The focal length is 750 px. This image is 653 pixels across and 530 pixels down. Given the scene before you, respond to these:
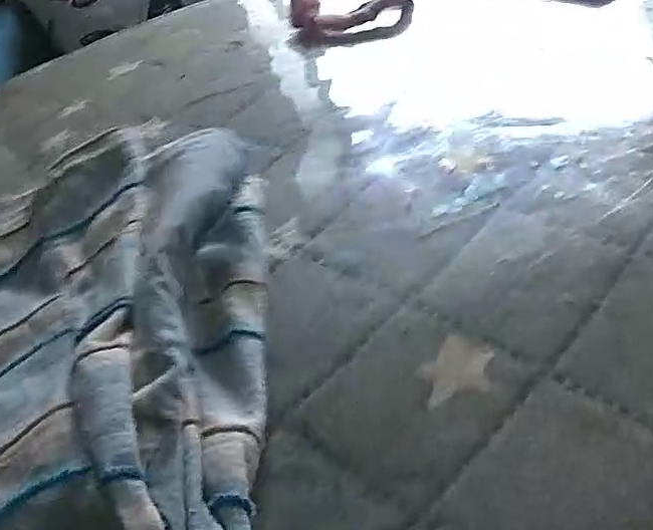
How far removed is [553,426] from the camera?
0.186 metres

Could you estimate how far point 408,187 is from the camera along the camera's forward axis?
289mm

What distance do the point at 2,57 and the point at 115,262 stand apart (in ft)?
4.806

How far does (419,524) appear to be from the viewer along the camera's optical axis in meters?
0.175

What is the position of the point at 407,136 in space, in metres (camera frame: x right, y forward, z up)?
(0.035, 0.319, 0.056)

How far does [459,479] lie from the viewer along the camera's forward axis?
7.17 inches

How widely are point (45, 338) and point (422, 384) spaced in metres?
0.124

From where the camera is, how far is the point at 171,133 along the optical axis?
397 mm

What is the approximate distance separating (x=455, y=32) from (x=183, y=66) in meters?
0.182

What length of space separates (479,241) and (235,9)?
35.7 cm

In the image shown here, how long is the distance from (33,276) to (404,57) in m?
0.221

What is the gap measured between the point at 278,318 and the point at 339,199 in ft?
0.219

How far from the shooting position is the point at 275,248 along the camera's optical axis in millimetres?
283

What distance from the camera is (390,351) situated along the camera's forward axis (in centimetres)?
22.4

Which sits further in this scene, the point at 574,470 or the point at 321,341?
the point at 321,341

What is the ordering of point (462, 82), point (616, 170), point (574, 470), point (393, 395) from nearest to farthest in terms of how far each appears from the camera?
point (574, 470) → point (393, 395) → point (616, 170) → point (462, 82)

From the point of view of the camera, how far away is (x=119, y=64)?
20.58 inches

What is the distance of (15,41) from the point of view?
5.112 feet

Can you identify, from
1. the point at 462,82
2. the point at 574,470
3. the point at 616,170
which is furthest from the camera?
the point at 462,82

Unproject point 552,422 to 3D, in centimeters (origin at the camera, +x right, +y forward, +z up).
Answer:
(6.0, 18.8, -3.9)

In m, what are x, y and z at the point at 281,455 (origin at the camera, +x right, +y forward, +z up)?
(-0.012, 0.203, -0.053)

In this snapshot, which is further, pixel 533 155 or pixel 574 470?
pixel 533 155

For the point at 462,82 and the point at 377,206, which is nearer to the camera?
the point at 377,206
